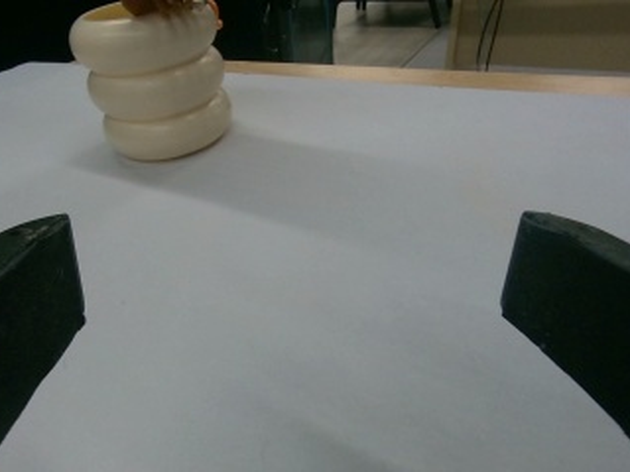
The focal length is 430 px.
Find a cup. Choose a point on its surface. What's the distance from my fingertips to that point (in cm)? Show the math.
Where the fingertips would meet: at (294, 260), depth ≈ 11.2 cm
Cup: at (154, 83), depth ≈ 28.9 cm
Forward = object depth - fingertip depth = 28.9 - 11.2 = 17.7 cm
Right of the fingertips ≈ -8.1 cm
Down from the fingertips ≈ -11.0 cm
Straight-line distance = √(forward² + right² + down²) = √(17.7² + (-8.1)² + (-11.0)²) = 22.4 cm
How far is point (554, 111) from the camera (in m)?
0.30
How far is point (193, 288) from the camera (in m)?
0.21
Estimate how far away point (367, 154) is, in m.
0.29
